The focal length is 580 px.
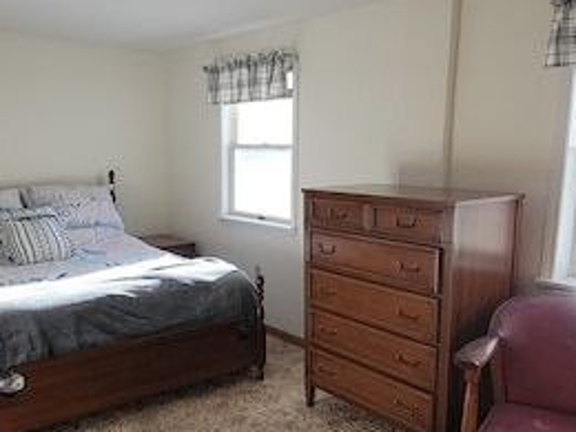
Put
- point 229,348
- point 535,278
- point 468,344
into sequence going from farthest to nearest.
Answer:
1. point 229,348
2. point 535,278
3. point 468,344

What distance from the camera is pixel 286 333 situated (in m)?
3.86

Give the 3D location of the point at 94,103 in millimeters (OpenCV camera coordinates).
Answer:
(-1460, -847, 4444)

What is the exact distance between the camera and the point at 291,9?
3.30 m

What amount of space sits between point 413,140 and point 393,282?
867 mm

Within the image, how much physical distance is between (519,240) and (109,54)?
3.38 meters

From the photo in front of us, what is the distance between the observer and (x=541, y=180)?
2.37 meters

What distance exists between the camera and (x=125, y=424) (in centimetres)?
263

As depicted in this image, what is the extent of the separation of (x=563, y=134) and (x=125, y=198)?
340cm

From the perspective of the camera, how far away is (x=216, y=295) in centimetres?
291

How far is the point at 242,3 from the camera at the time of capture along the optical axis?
124 inches

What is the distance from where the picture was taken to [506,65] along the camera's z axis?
246 cm

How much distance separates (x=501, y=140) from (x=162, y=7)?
6.44 feet

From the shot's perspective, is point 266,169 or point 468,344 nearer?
point 468,344

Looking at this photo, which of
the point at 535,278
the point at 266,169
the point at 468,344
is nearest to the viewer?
the point at 468,344

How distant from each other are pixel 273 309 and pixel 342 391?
1411 mm

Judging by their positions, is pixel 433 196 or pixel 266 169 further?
pixel 266 169

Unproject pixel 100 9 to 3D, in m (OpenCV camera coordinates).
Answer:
(-1.05, -1.15, 3.33)

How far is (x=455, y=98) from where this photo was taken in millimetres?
2672

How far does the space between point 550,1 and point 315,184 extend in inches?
64.7

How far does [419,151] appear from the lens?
284cm

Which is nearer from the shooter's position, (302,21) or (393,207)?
(393,207)

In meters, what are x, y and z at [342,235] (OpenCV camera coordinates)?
(0.24, 0.09, 2.51)
